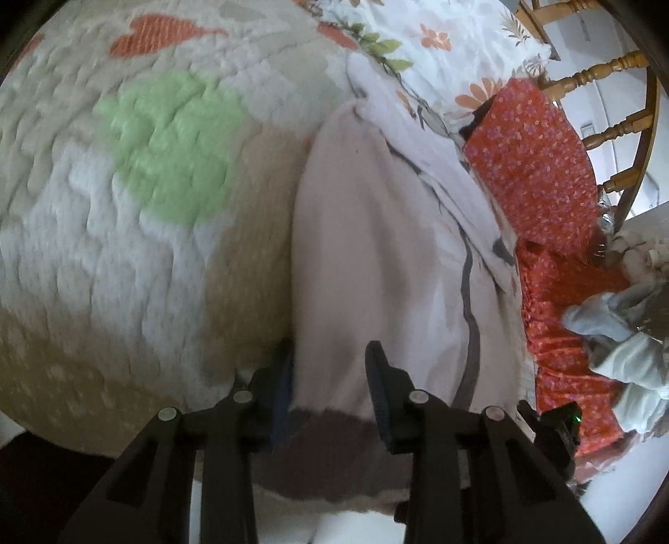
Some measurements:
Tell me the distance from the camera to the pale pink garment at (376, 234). The pale pink garment at (376, 234) sits about 18.1 centimetres away.
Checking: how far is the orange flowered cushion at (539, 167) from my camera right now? Its depth is about 51.8 centimetres.
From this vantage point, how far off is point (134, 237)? I'd estimate 8.4 centimetres.
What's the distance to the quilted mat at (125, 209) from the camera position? 8.1 centimetres or so.
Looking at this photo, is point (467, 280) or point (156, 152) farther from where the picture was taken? That's point (467, 280).
